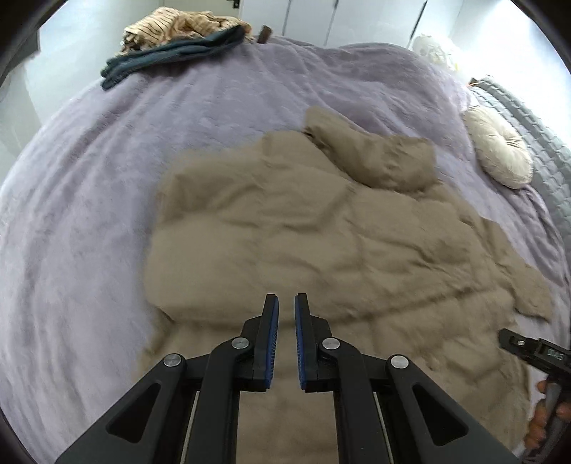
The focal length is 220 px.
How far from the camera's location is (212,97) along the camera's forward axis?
334 millimetres

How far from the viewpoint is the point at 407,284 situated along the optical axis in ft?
0.615

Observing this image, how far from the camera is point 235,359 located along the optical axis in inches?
2.73

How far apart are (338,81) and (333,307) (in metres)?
0.592

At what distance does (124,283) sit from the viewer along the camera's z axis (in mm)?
167

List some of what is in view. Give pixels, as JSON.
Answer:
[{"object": "round cream cushion", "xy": [500, 154]}, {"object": "lavender plush bedspread", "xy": [89, 214]}]

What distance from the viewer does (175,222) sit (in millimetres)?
170

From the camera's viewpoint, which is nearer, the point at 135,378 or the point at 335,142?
the point at 135,378

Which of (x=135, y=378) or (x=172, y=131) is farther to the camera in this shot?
(x=172, y=131)

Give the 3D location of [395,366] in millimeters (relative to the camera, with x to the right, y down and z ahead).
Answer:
(39, 44, 63)

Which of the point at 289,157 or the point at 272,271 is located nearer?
the point at 272,271

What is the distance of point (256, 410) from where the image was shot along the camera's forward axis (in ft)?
0.411

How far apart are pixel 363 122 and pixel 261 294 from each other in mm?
410

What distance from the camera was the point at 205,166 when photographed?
187 mm

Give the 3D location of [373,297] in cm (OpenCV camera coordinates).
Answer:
(7.7, 4.8, 18.2)

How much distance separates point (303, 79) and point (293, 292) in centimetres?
54.8

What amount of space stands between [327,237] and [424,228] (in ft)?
0.394

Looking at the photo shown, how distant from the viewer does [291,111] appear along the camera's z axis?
360 millimetres
